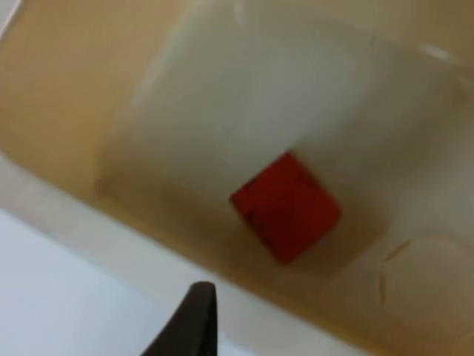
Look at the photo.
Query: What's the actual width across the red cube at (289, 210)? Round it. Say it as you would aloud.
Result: Two inches.
